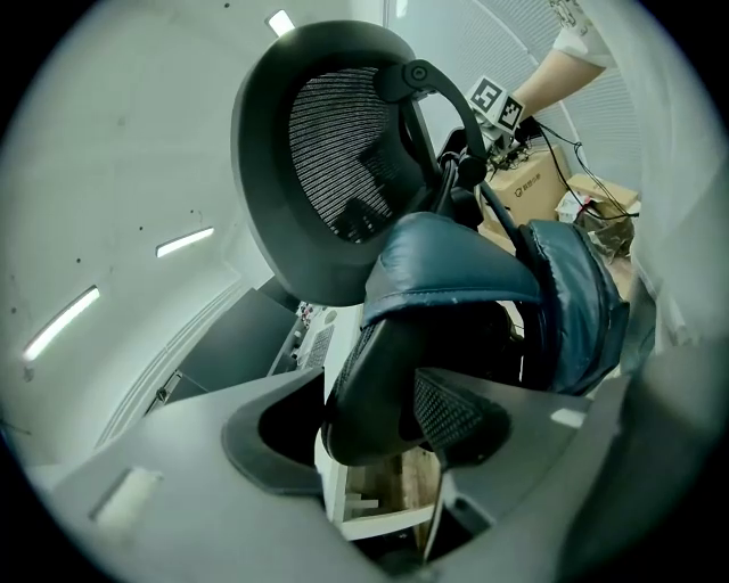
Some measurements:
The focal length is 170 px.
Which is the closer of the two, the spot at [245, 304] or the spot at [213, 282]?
spot at [245, 304]
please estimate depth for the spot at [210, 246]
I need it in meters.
3.0
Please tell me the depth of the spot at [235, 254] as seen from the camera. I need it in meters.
3.3
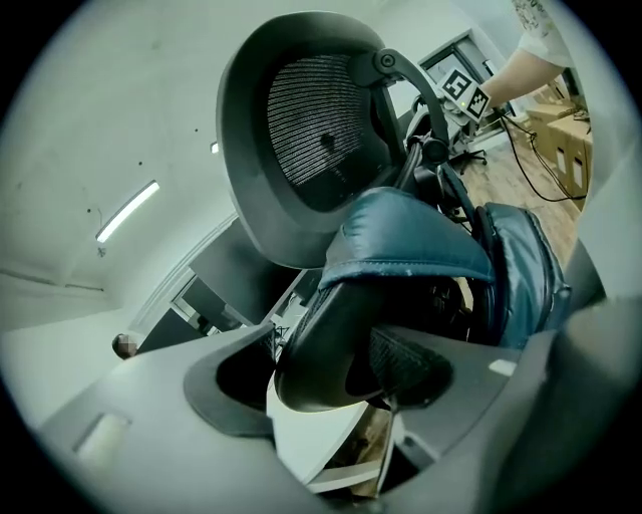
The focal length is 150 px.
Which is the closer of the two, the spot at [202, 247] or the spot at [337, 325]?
spot at [337, 325]
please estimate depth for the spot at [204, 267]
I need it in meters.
0.4
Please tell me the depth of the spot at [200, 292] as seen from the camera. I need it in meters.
0.7
